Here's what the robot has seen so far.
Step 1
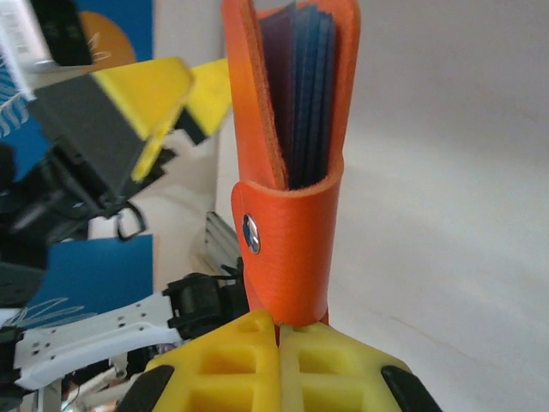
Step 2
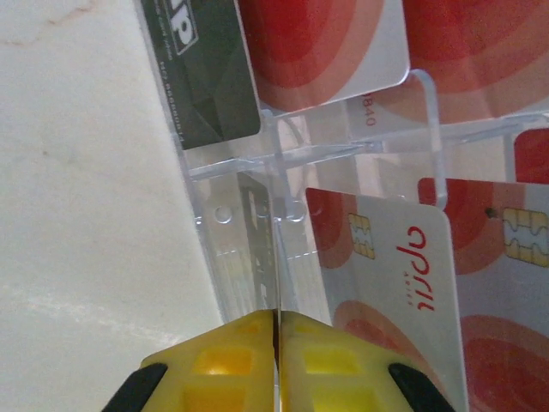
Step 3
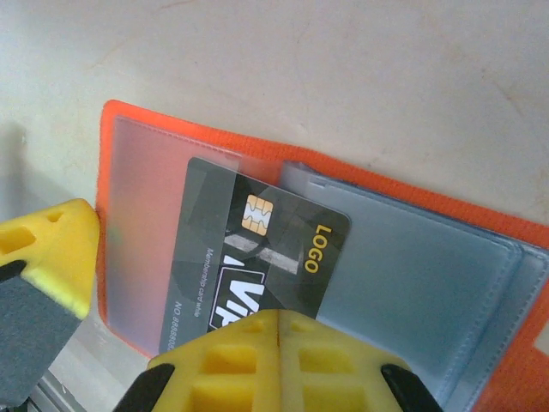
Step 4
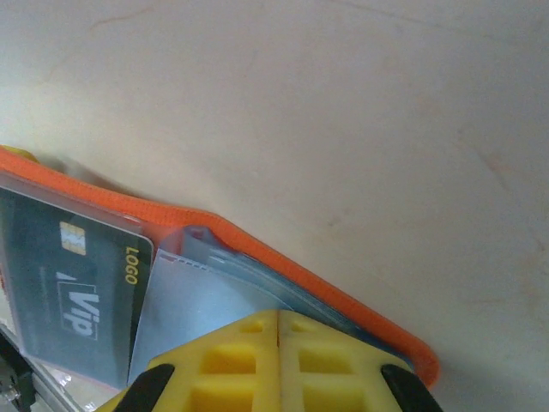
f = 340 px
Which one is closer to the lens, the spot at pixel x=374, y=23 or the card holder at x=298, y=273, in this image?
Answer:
the spot at pixel x=374, y=23
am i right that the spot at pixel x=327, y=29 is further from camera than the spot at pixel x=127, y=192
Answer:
no
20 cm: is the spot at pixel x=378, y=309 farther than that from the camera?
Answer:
no
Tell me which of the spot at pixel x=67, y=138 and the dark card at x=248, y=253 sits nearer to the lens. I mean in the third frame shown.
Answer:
the dark card at x=248, y=253
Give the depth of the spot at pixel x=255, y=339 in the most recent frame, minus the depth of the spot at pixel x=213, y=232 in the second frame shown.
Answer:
-5.9 cm
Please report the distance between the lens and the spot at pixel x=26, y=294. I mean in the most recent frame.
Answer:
12.1 cm
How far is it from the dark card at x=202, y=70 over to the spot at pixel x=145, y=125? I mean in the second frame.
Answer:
4.0 cm
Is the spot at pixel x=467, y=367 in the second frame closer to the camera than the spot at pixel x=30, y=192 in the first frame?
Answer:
yes
